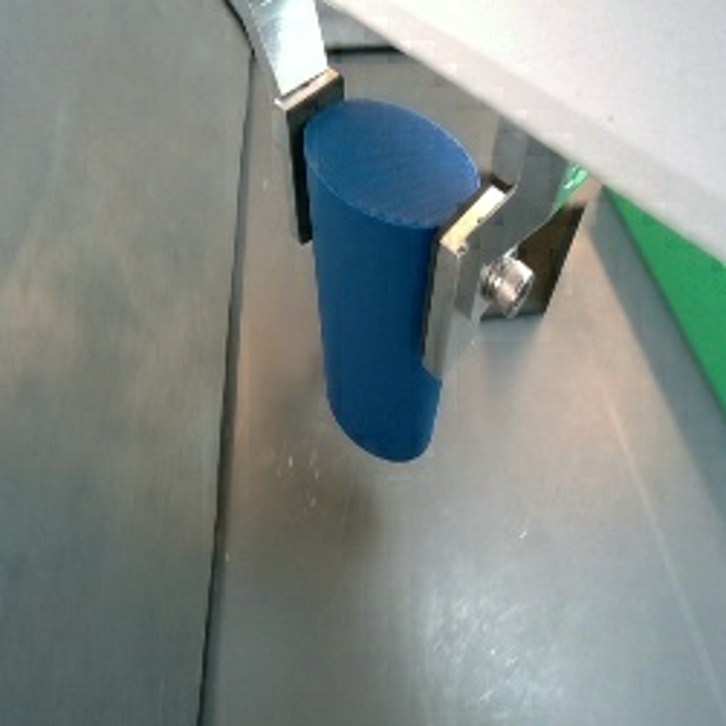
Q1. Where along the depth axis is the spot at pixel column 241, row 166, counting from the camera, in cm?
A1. 40.0 centimeters

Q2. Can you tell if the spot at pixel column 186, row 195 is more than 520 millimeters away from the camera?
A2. no

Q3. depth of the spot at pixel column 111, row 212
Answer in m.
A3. 0.270 meters

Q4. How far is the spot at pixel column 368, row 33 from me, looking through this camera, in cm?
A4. 48.6 centimeters

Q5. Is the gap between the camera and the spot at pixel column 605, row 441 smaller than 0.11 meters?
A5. no

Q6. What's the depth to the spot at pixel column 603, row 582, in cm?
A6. 24.4 centimeters

